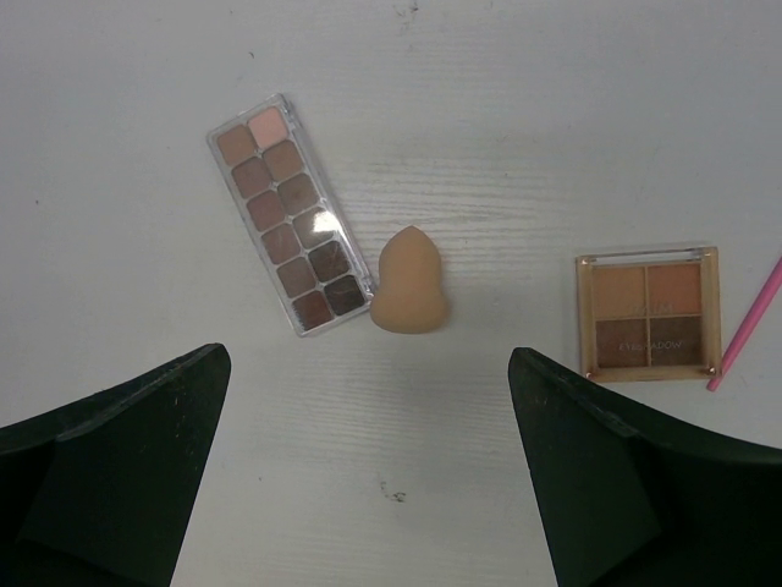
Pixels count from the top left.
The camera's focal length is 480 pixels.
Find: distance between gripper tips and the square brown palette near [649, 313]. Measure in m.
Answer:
0.17
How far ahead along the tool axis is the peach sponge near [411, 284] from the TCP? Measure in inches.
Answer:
3
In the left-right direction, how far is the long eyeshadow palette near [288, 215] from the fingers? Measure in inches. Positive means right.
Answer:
-2
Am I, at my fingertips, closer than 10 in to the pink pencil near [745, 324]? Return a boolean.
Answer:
true
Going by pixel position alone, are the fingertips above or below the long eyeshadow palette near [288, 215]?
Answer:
below
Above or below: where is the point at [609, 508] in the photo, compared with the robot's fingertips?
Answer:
below
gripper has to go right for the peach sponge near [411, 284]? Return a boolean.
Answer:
true
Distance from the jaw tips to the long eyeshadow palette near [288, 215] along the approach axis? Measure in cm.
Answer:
13
